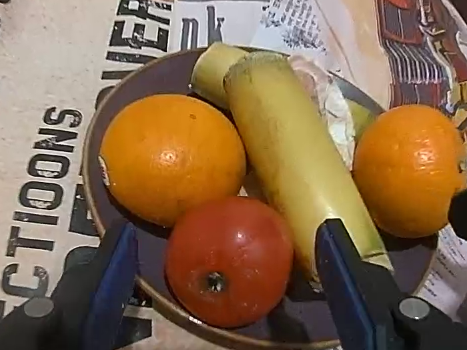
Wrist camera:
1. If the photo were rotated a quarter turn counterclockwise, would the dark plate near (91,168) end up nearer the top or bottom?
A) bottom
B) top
A
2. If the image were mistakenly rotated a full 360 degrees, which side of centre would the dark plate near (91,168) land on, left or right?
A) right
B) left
B
